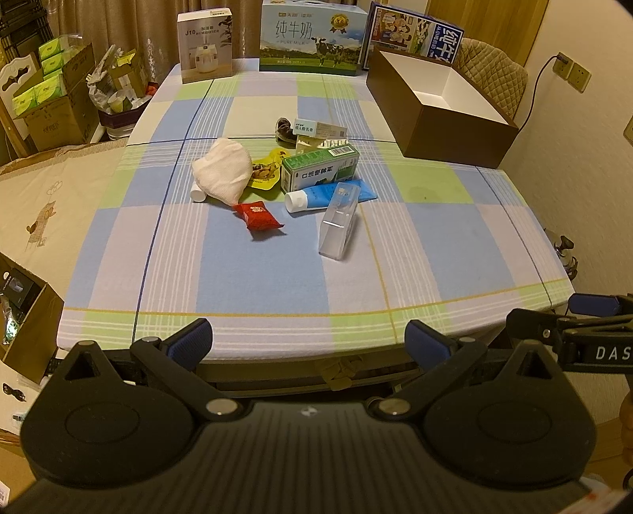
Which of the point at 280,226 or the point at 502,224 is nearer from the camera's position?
the point at 280,226

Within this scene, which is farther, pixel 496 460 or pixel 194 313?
pixel 194 313

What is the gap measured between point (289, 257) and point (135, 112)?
1.089 m

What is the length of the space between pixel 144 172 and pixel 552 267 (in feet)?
2.390

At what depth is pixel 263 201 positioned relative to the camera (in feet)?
1.347

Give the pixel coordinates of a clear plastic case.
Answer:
[340,221]

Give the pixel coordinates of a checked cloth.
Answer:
(276, 276)

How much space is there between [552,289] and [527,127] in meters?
0.873

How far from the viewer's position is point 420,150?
1.658 ft

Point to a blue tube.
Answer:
(328, 194)

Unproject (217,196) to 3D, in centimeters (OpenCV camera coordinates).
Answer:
(-12.4, -7.4, 37.9)

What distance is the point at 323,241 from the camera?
36.0 centimetres

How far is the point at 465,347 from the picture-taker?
8.6 centimetres

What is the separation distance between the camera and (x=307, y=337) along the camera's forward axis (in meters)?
0.302

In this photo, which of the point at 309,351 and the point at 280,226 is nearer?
the point at 309,351

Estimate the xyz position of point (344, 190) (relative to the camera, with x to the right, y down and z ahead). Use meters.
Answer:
(0.043, -0.077, 0.363)

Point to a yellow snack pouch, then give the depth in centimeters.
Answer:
[266, 171], 41.6 centimeters

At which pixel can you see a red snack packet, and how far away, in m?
(259, 215), 0.358 m

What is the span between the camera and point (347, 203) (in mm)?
349

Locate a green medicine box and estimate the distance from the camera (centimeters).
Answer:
[320, 166], 39.3 centimeters

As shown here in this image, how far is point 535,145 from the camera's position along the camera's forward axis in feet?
2.754

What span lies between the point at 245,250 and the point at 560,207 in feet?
3.518

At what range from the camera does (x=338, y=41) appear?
0.634 metres
